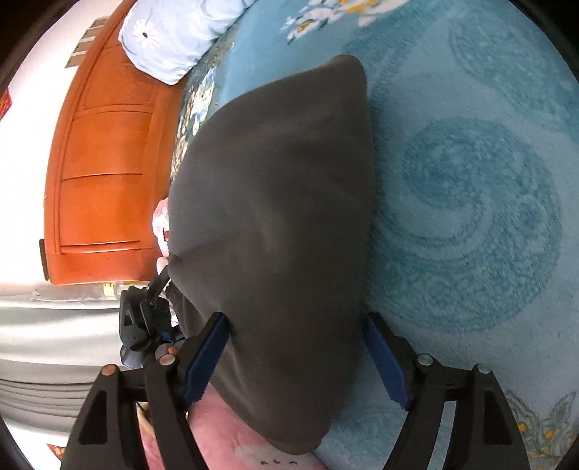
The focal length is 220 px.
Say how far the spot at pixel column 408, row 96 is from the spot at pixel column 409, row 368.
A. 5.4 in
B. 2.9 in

A. 5.4 in

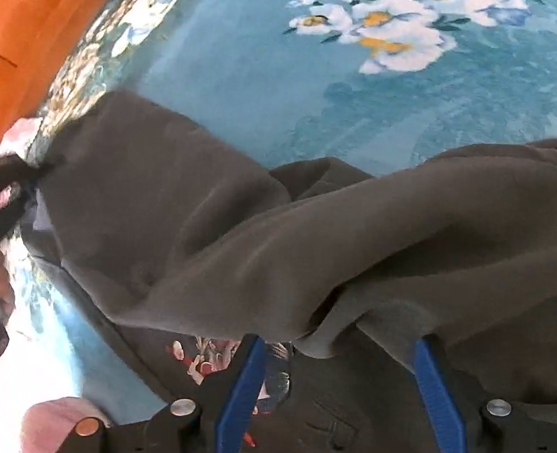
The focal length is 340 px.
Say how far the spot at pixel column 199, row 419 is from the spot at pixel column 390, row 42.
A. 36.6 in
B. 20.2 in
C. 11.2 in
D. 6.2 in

C. 11.2 in

